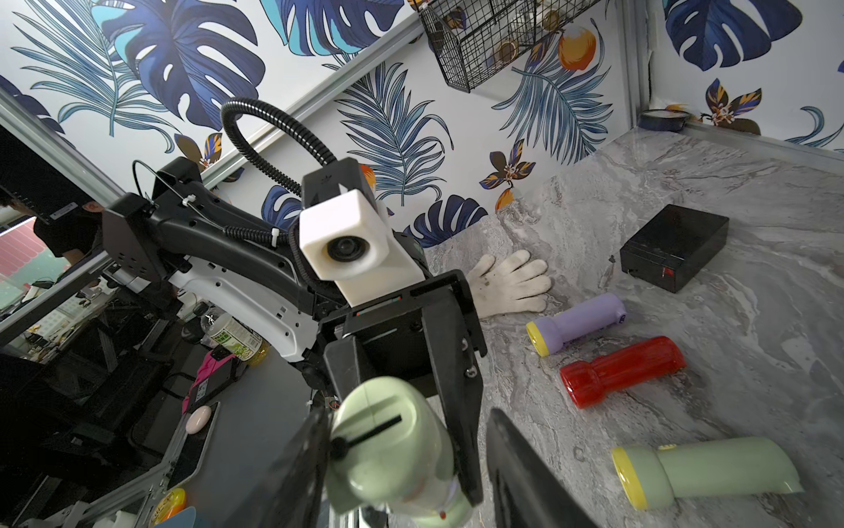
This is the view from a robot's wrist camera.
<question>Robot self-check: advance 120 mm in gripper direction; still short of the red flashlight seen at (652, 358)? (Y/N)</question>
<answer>Y</answer>
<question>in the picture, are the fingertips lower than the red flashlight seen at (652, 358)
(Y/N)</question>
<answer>Y</answer>
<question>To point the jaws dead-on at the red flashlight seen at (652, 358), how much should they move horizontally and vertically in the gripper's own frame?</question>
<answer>right 26.8 cm, down 15.0 cm</answer>
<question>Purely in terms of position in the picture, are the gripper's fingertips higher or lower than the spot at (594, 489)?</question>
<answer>higher</answer>
